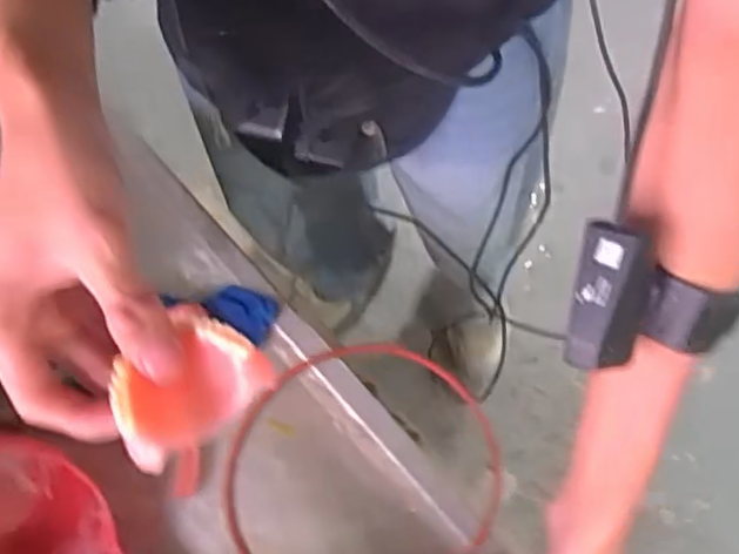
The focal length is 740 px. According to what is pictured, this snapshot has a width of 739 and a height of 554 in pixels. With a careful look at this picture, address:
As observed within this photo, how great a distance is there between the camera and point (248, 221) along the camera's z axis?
3.017 feet

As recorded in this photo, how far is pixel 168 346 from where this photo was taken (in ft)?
0.969

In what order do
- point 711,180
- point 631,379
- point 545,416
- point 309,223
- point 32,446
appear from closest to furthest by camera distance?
point 711,180 < point 631,379 < point 32,446 < point 309,223 < point 545,416

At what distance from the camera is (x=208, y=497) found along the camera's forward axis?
585 mm

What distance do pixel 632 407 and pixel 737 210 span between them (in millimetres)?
115

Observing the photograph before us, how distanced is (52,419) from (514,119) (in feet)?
1.465

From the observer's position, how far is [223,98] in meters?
0.559

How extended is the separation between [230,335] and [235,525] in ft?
1.133

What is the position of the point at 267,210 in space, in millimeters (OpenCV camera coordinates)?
(-129, -83, 931)

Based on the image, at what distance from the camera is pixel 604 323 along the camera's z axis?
352mm

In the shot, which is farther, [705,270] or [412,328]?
[412,328]

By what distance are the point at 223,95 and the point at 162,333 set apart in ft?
1.009

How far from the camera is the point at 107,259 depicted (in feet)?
0.939

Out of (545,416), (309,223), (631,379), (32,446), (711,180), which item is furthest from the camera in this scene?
(545,416)

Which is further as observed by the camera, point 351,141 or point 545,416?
point 545,416

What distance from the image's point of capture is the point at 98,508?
554mm

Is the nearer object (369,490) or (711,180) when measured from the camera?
(711,180)

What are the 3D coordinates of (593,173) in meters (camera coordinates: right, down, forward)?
(0.435, -0.202, 1.436)

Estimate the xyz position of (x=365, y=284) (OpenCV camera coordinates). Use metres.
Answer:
(-0.006, 0.014, 1.321)

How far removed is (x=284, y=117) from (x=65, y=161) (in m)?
0.270

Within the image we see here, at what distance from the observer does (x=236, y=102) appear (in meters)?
0.552

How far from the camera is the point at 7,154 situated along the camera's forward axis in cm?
30.6

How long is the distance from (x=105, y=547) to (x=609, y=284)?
415 millimetres
